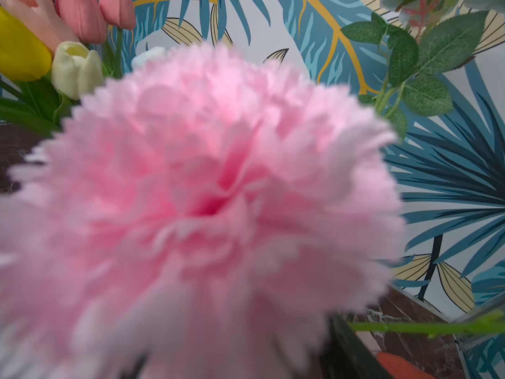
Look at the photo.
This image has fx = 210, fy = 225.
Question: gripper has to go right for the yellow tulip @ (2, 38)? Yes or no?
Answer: No

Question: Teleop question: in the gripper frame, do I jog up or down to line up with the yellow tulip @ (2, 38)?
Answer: Up

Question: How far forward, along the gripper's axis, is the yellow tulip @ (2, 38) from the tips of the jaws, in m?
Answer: Roughly 0.100 m

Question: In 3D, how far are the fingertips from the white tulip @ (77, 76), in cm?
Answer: Roughly 20.4 cm

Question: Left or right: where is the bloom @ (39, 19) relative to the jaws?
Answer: Left

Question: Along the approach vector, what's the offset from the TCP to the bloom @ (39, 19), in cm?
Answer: Roughly 13.3 cm

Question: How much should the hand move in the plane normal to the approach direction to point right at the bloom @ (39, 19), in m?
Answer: 0.162 m left; 0.122 m up

